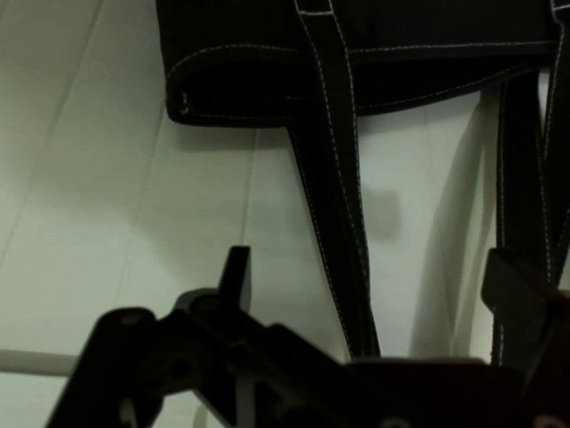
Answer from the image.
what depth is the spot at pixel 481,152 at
about 16.1 in
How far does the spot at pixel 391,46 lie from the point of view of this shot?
about 13.0 in
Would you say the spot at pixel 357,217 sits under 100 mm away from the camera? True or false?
false
